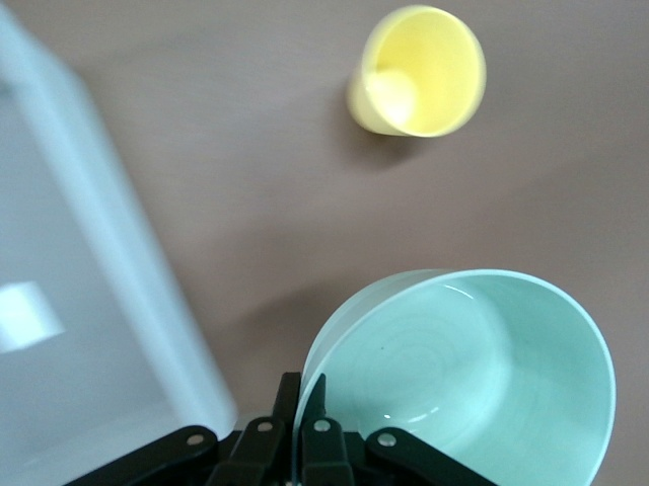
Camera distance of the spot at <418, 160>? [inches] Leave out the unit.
12.2
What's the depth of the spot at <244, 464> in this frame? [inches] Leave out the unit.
3.7
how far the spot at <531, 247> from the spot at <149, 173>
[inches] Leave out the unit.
12.4
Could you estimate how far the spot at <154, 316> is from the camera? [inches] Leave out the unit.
11.6
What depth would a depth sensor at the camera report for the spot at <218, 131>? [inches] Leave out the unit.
10.9
